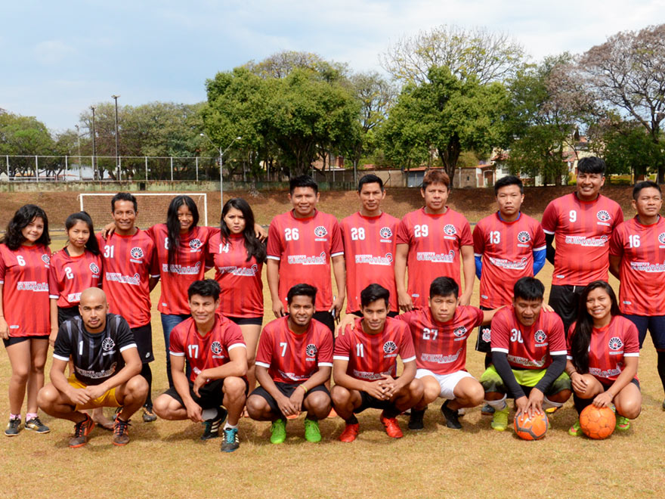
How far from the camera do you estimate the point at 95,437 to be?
487 centimetres

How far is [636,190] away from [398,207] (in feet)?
123

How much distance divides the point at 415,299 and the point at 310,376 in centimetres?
120

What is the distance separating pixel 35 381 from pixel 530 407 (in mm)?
4147

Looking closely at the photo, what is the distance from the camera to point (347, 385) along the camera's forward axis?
4.59 m

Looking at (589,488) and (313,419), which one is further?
(313,419)

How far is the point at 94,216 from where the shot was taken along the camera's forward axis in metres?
36.8

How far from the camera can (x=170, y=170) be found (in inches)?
1808

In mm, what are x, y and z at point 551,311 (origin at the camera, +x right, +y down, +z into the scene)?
(1803, 513, 4856)

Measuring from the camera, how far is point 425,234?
207 inches

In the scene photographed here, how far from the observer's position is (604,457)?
420 cm

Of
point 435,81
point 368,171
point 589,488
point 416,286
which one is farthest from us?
point 368,171

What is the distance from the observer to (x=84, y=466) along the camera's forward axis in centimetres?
421

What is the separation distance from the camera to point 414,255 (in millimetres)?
5280

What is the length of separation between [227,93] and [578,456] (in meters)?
42.3

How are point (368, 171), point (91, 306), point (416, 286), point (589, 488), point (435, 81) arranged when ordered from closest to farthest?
point (589, 488), point (91, 306), point (416, 286), point (435, 81), point (368, 171)

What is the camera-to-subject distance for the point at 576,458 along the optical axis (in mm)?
4185

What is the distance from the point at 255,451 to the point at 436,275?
6.96 feet

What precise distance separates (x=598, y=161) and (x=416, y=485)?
3.22 m

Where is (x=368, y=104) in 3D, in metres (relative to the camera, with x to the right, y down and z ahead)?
(3.19, -12.85, 52.56)

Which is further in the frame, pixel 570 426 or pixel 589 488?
pixel 570 426

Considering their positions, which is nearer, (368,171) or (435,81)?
(435,81)

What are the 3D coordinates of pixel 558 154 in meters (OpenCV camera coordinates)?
(15.98, -6.72, 41.73)
